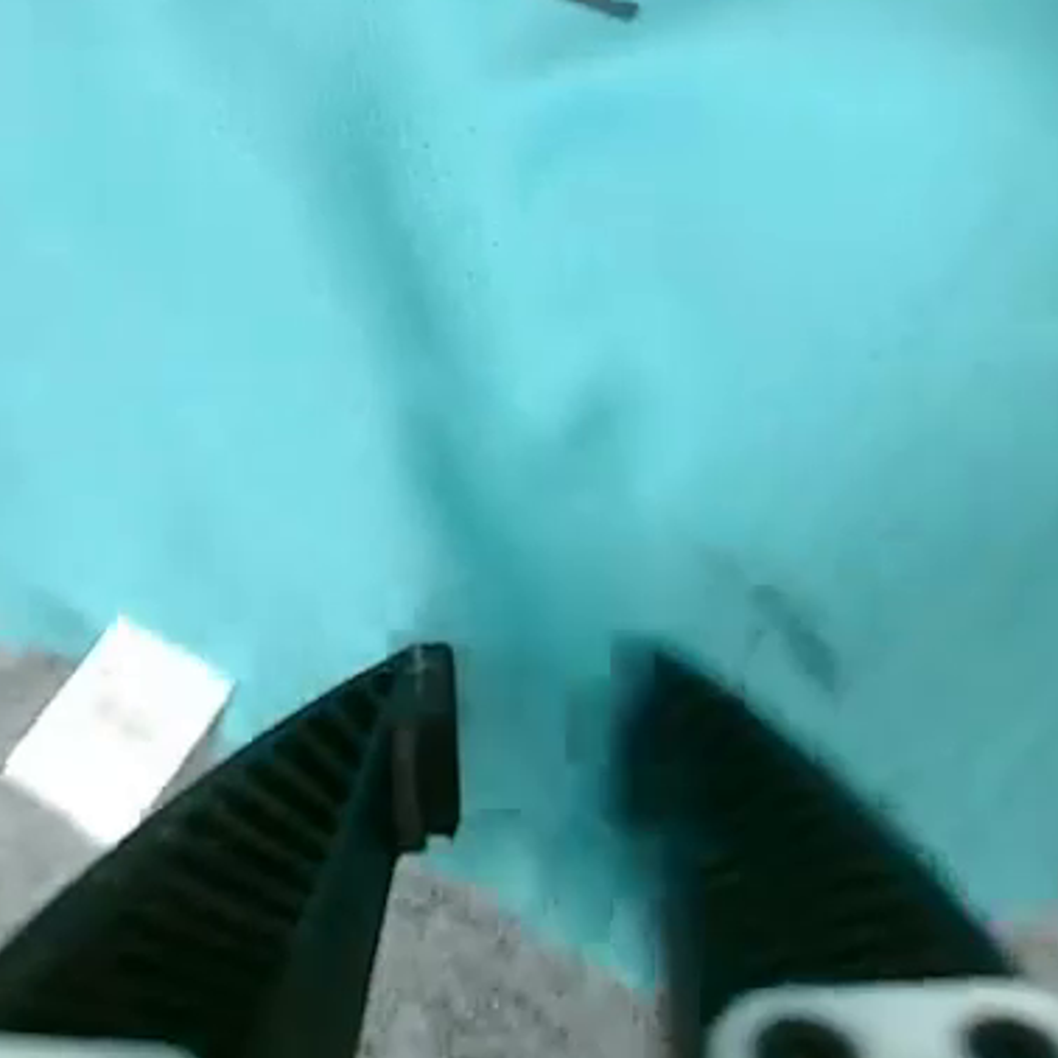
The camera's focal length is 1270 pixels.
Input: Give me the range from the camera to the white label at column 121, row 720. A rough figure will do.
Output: Maybe 15 centimetres.
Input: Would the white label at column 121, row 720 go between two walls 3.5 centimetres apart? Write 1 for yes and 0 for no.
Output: 1
